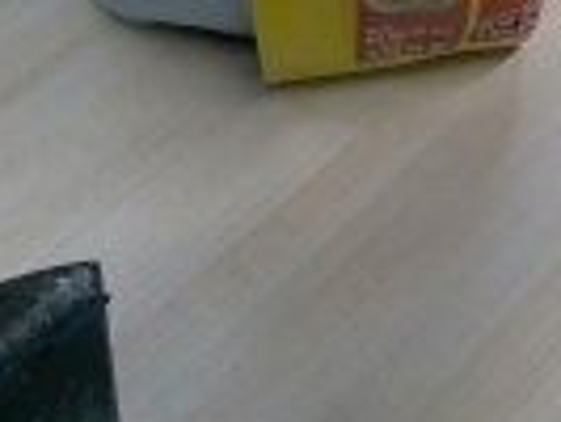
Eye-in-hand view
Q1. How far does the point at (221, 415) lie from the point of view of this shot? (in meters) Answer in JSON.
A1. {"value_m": 0.132}

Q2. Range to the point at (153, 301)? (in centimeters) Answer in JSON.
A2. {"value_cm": 14.1}

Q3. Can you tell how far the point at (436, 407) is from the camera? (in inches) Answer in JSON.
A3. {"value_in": 5.1}

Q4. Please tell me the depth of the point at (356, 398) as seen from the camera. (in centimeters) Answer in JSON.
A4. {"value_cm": 13.1}

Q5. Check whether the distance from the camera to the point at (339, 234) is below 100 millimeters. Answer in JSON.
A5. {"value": false}

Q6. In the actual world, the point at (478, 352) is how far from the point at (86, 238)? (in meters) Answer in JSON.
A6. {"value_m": 0.062}

